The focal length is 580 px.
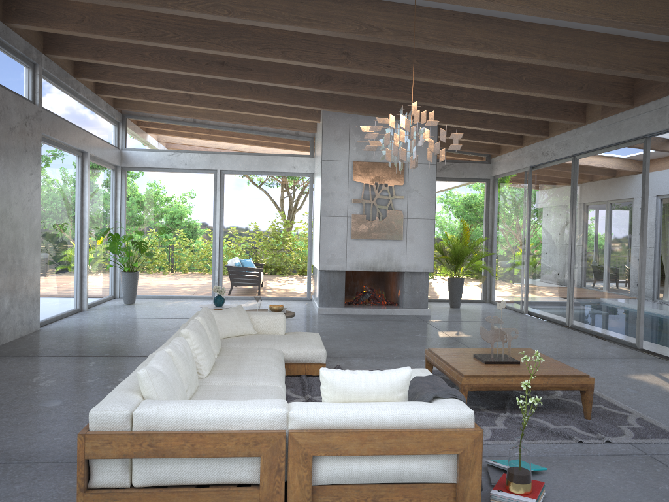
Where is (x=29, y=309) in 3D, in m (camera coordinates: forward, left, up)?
(7.58, 3.99, -0.77)

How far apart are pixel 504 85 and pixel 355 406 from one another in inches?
221

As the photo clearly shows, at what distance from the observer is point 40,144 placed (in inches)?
307

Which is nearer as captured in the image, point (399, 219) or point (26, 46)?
point (26, 46)

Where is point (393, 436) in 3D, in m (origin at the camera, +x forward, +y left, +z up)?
(2.87, -0.29, -0.92)

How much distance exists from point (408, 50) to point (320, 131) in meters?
3.52

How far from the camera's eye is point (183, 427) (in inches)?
110

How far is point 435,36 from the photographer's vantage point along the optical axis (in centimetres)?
600

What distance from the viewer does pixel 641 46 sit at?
6218 millimetres

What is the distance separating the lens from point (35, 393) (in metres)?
4.85

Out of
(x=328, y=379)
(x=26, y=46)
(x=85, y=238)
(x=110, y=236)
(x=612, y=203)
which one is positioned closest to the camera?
(x=328, y=379)

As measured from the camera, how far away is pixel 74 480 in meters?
3.19

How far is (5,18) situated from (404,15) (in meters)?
4.60

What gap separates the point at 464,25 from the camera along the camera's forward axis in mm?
6027

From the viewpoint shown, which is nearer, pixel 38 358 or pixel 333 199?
pixel 38 358

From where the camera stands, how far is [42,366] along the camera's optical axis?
5.80m

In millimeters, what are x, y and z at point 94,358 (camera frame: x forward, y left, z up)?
(6214, 2575, -1153)

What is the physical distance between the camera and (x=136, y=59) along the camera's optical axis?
26.2ft

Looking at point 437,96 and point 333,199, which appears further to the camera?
point 333,199

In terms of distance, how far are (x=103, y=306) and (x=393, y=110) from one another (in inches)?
245

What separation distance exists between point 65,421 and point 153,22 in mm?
4784

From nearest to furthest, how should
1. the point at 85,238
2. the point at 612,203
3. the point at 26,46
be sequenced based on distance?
the point at 26,46
the point at 612,203
the point at 85,238

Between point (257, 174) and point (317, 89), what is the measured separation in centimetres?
405
